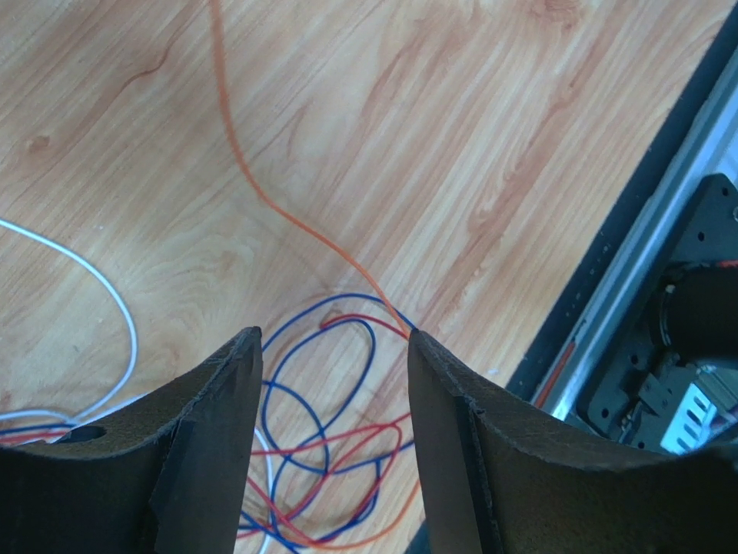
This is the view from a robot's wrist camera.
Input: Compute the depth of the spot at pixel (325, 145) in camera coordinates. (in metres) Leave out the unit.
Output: 0.248
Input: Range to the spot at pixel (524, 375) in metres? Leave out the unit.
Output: 0.304
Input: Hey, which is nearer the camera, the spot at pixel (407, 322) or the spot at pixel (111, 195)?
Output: spot at pixel (111, 195)
